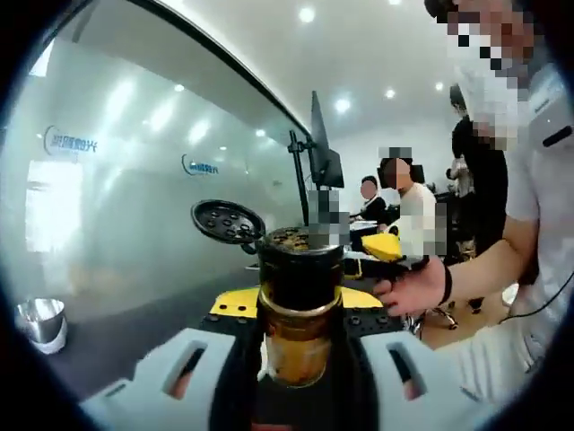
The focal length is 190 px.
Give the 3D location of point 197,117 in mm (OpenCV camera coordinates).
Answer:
(-507, -481, 838)

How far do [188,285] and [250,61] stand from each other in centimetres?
176.1

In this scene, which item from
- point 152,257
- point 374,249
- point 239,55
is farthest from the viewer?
point 239,55

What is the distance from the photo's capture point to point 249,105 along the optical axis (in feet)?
4.527

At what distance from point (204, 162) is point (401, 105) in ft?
9.254

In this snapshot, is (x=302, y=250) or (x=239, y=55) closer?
(x=302, y=250)

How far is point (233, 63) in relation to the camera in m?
1.172

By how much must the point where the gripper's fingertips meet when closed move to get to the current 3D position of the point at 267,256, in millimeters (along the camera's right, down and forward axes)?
(-7, -31, -50)

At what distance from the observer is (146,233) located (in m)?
0.528

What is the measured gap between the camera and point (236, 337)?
6.1cm

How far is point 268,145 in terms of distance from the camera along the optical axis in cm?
159.5

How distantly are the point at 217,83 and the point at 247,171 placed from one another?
0.665m

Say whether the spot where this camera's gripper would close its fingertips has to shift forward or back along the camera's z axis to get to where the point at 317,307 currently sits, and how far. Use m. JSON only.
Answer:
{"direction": "back", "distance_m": 0.052}

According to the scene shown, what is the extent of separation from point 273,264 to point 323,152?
0.799 metres

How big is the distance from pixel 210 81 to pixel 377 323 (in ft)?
4.440

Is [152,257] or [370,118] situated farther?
[370,118]

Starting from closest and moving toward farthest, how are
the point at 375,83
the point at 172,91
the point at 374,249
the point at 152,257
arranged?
1. the point at 374,249
2. the point at 152,257
3. the point at 172,91
4. the point at 375,83

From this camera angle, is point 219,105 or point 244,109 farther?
point 244,109

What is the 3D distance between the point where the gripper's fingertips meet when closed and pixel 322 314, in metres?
0.054

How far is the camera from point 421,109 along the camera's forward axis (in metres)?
2.213

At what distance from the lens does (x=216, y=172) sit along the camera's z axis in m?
0.944

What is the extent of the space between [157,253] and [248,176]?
80.7 centimetres

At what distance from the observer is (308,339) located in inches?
2.87

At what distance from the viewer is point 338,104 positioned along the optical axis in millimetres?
2278

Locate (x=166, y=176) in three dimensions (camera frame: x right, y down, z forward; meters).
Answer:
(-0.519, -0.127, 0.646)

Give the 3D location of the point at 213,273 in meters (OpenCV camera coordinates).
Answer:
(-0.376, 0.313, 0.800)

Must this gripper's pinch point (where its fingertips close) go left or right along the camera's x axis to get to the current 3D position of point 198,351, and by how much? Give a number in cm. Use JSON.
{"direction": "left", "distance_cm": 3.3}
